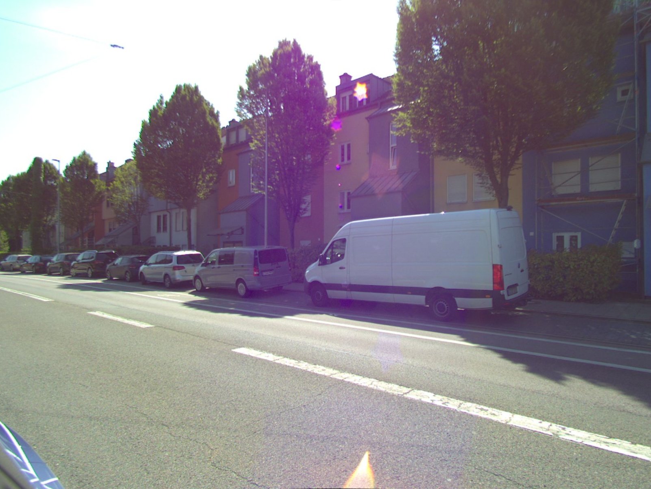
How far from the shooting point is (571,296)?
38.7 feet

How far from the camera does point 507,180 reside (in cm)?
1424

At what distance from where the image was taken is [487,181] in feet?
57.0

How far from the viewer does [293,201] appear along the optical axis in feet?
72.2

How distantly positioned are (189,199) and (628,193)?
23.4m

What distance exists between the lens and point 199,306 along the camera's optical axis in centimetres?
1254

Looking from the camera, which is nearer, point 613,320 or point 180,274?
point 613,320

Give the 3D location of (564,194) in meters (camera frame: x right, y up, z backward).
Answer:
(9.15, 1.84, -15.23)

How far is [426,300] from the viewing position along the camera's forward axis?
33.4 ft

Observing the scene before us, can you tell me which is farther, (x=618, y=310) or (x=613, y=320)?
(x=618, y=310)

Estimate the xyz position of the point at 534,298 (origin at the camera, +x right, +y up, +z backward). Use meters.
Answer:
(5.02, -1.26, -9.59)

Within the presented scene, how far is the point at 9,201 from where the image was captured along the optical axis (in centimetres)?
5008

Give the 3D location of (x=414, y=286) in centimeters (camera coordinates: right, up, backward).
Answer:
(229, -104, -1038)

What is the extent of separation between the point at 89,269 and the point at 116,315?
1997 centimetres

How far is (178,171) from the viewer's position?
26150 mm

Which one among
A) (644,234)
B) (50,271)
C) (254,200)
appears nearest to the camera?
(644,234)

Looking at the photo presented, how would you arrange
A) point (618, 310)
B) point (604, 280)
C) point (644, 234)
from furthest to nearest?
1. point (644, 234)
2. point (604, 280)
3. point (618, 310)

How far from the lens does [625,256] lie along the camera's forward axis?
1130cm

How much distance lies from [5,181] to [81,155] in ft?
56.6

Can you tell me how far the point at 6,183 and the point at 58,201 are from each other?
936 centimetres

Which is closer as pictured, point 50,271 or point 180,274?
point 180,274

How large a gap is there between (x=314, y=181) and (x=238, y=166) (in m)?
11.1

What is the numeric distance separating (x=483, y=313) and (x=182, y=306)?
8.56 meters
